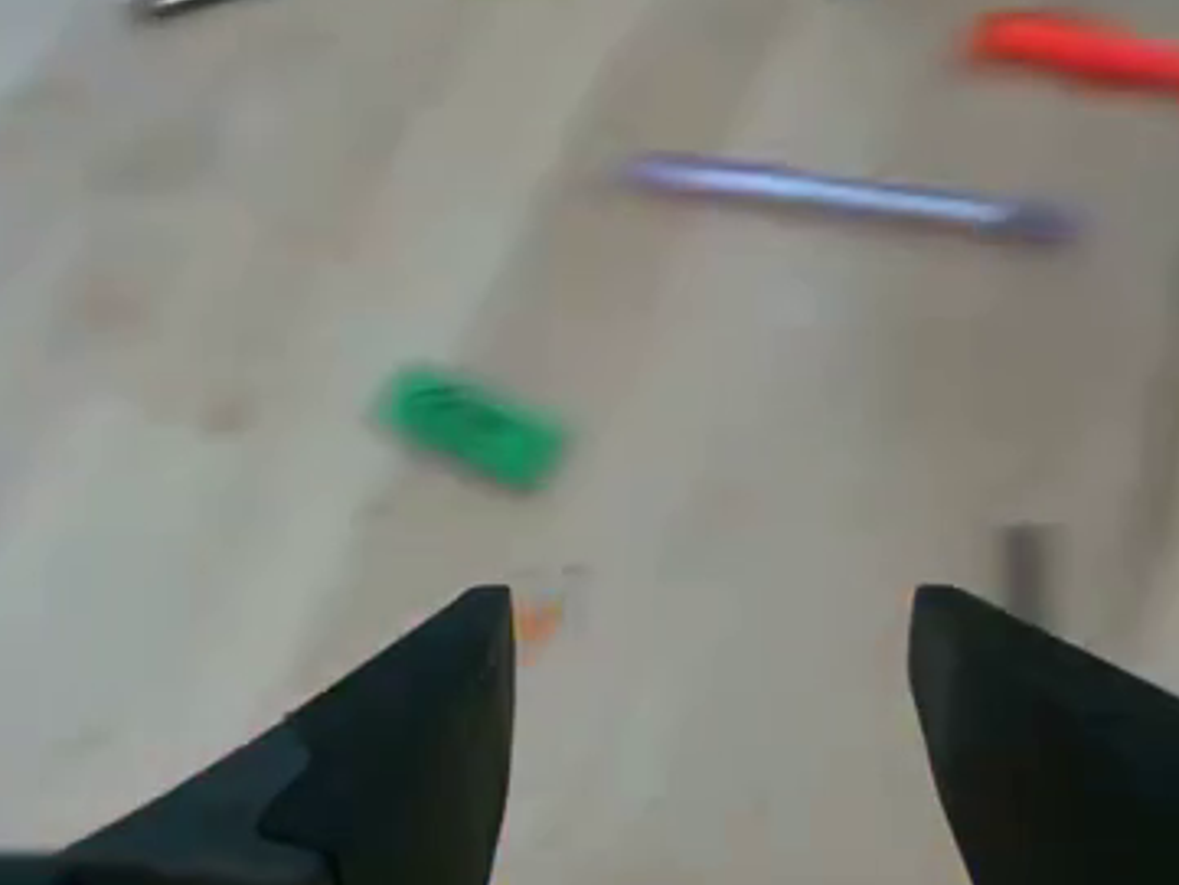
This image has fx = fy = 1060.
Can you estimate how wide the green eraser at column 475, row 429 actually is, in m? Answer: 0.024 m
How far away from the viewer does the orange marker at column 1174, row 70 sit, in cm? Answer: 32.5 cm
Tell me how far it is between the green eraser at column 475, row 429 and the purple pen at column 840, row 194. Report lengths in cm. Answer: 13.1 cm
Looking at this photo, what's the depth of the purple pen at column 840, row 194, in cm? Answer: 31.7 cm
